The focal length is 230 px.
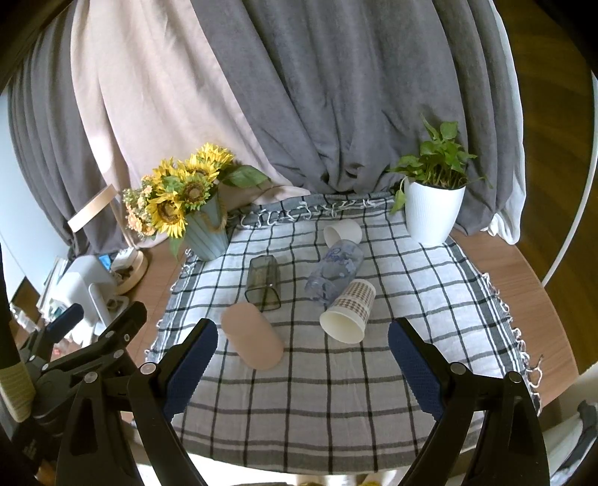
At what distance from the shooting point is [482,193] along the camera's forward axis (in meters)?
0.40

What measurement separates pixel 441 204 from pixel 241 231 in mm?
516

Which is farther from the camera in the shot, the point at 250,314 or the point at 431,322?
the point at 431,322

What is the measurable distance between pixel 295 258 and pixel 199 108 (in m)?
0.43

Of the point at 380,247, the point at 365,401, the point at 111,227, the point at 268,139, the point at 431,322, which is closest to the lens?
the point at 365,401

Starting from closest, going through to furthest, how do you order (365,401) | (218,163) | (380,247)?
1. (365,401)
2. (218,163)
3. (380,247)

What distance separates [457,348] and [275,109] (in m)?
0.59

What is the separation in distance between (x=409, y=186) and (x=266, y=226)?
39.0cm

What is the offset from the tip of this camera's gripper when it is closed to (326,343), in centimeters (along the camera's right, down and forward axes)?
(4.0, 10.5, 22.9)

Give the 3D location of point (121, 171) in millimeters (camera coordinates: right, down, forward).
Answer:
(-592, -280, 548)

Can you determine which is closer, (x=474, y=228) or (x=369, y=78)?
(x=369, y=78)

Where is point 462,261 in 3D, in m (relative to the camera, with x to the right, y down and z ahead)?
(0.349, 0.011, 0.412)

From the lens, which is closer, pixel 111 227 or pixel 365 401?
pixel 365 401

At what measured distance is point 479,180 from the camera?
0.40 m

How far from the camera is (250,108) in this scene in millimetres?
481

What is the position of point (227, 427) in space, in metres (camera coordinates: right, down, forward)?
(-0.112, 0.261, 0.267)

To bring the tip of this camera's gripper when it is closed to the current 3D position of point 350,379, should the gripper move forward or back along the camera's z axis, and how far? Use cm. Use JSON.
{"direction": "forward", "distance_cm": 17.5}

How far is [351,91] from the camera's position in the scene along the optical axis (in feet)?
1.24

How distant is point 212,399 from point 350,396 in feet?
0.72

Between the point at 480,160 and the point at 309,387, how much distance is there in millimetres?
571

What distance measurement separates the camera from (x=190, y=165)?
17.08 inches

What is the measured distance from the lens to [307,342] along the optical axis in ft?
1.20

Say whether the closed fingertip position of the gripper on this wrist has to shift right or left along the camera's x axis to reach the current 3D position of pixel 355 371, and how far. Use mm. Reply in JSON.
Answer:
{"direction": "right", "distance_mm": 81}

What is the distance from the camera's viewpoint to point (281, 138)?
501 millimetres

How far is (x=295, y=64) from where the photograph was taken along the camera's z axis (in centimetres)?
36.0

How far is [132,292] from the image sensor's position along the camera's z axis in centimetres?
54.1

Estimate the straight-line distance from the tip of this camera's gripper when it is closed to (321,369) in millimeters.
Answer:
241
